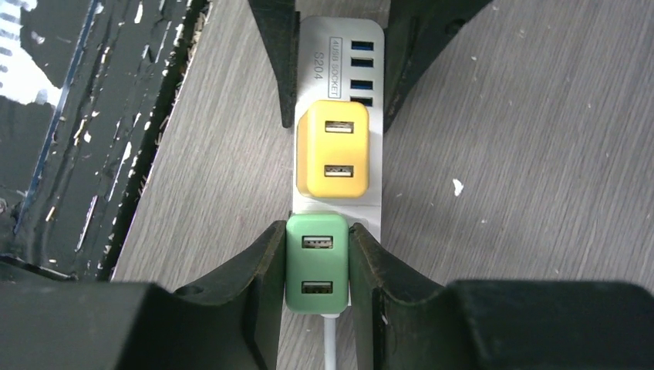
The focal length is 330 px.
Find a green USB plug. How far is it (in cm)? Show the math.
Location: (316, 230)
Endpoints: (316, 213), (316, 314)
Size in the image = 314 - 213 = 101 px
Physical size ≈ 3.9 cm
Depth = focal length · physical size / size in the image = 330 · 3.9 / 101 = 12.7 cm
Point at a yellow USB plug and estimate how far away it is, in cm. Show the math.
Location: (332, 125)
Endpoints: (332, 197), (333, 101)
Size in the image = √((333 - 332)² + (197 - 101)²) = 96 px
Physical size ≈ 3.9 cm
Depth = focal length · physical size / size in the image = 330 · 3.9 / 96 = 13.4 cm
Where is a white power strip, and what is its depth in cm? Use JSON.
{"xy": [342, 42], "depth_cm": 18.1}
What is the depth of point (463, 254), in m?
0.211
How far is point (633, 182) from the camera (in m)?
0.207
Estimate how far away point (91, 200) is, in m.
0.219
